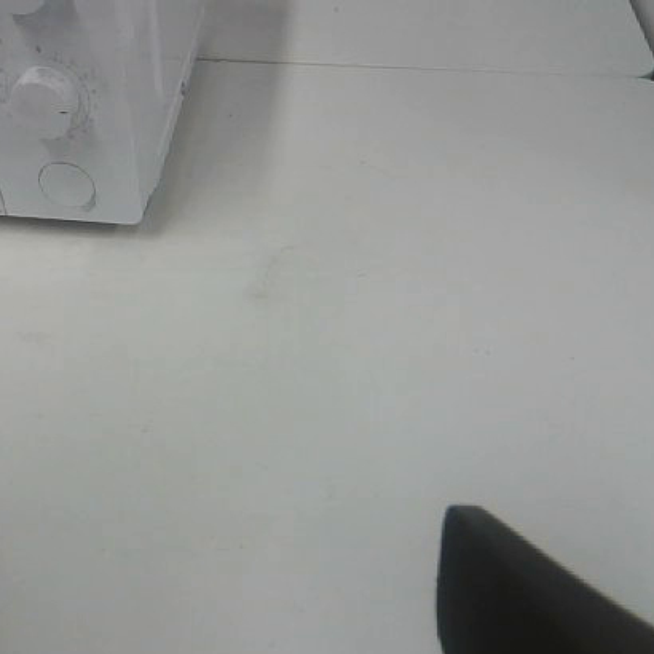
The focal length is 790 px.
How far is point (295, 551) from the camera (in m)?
0.39
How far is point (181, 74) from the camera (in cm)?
61.2
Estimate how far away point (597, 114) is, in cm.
63.0
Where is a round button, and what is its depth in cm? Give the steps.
Position in the image: (69, 187)
Opposite edges: (38, 177), (95, 192)
Span in pixels = sqrt((95 - 38)^2 + (192 - 177)^2) = 59 px
Real span ≈ 3.7 cm
Distance from the camera = focal length * real span / span in pixels = 790 * 3.7 / 59 = 49.5 cm
